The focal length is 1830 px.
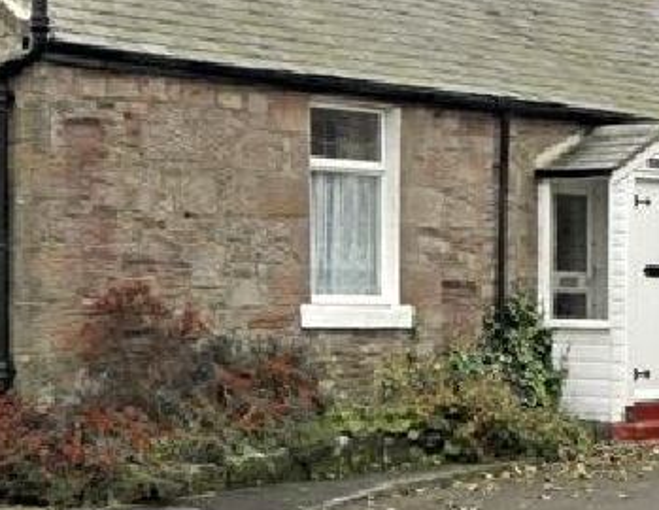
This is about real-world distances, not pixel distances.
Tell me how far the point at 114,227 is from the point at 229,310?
4.90ft

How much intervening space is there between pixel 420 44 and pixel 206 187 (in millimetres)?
3857

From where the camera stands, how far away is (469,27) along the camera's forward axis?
797 inches

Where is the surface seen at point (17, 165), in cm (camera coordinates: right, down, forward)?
(-254, -73, 1481)

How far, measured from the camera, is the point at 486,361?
1853 centimetres

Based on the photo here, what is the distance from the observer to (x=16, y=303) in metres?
14.8

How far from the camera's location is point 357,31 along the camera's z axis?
60.1 feet

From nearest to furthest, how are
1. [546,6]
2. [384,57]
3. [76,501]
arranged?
1. [76,501]
2. [384,57]
3. [546,6]

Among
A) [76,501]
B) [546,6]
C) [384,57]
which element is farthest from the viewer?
[546,6]

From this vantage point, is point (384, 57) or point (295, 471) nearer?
point (295, 471)

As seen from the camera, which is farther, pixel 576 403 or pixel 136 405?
pixel 576 403

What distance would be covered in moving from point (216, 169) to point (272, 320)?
149cm

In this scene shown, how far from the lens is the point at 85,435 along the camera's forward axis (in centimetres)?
1414

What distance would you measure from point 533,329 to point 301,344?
3320 millimetres

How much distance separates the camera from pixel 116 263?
50.2 ft

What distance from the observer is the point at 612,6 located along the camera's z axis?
2408cm

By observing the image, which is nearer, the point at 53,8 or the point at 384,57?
the point at 53,8

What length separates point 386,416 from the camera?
53.6ft

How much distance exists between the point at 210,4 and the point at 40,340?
3.95 meters

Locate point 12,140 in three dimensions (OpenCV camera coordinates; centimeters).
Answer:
(-259, -93, 1481)

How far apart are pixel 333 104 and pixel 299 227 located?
1.31m

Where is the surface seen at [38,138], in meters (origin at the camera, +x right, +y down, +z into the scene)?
(-2.37, -0.94, 14.78)

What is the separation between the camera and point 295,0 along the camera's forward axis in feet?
59.6
